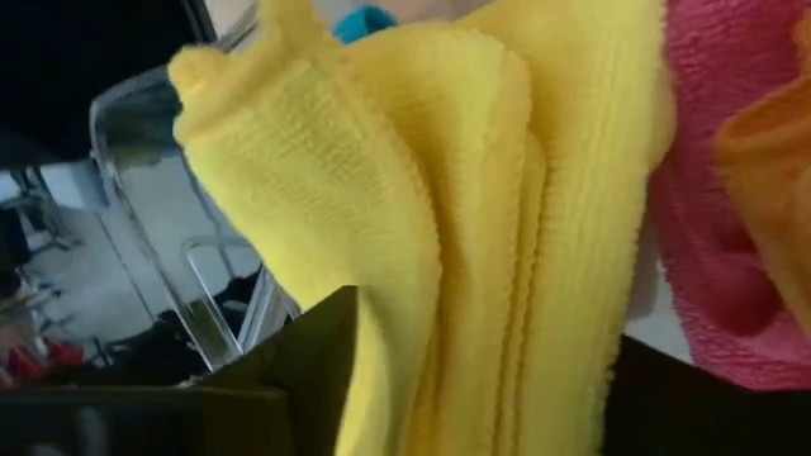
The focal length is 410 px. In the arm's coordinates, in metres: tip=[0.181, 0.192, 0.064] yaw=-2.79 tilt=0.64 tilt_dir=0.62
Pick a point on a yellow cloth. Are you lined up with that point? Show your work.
Yellow cloth: at (482, 228)
Spot straight below the gripper: (444, 299)
Gap right in the picture ≈ 0.013 m
Gap up in the picture ≈ 0.028 m
Picture right, in the arm's axes = (cos(yaw), sin(yaw)) = (cos(-2.79), sin(-2.79)) = (-0.939, -0.344)
Picture up, in the arm's axes = (-sin(yaw), cos(yaw)) = (0.344, -0.939)
Move = gap right × picture right + gap up × picture up = 0.013 × (-0.939, -0.344) + 0.028 × (0.344, -0.939) = (-0.003, -0.031) m
Goal = tip + move = (0.181, 0.192) + (-0.003, -0.031) = (0.178, 0.161) m
Length of the move = √((-0.003)² + (-0.031)²) = 0.031 m
Lined up (within 0.02 m)? 0.031 ≥ 0.02, so no
